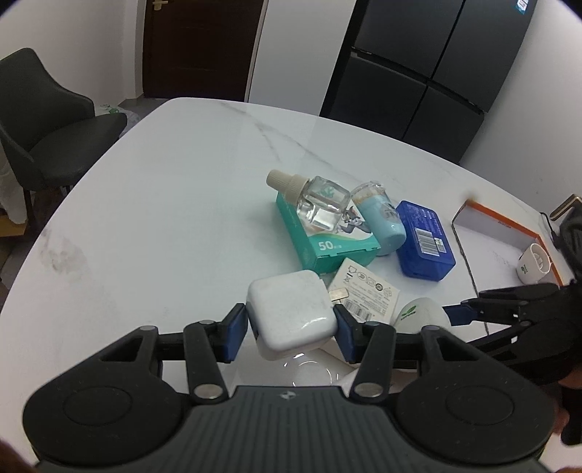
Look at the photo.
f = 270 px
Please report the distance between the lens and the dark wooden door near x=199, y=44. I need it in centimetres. Its depth is about 152.3 centimetres.
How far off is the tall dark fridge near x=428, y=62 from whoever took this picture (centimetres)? Depth: 91.1 centimetres.
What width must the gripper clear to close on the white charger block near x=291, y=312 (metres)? Approximately 0.041 metres.
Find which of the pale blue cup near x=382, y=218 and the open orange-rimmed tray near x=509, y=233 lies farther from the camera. the open orange-rimmed tray
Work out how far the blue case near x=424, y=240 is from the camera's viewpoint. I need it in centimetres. Depth: 26.6 centimetres.
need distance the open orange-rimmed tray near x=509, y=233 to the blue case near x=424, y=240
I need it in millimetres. 258 millimetres
